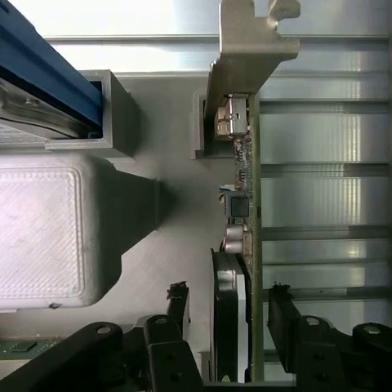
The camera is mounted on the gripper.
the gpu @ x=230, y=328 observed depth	5 inches
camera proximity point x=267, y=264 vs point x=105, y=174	Point x=105, y=174
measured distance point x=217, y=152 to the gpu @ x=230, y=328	4 inches
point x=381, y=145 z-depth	8 inches
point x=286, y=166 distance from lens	8 inches
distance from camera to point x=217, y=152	8 inches
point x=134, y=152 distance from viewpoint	8 inches
